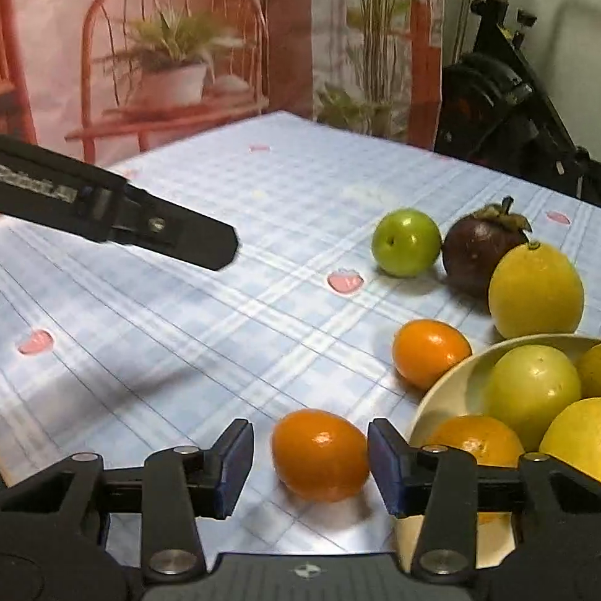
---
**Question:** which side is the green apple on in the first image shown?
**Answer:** Right

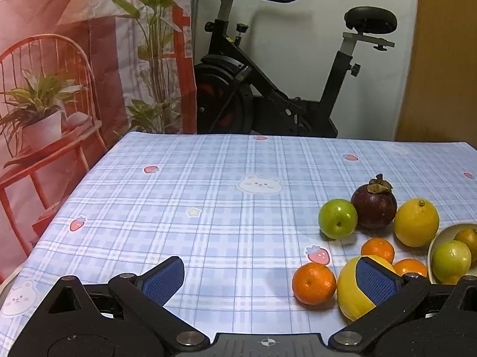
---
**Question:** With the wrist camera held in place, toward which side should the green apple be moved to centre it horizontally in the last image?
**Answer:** Left

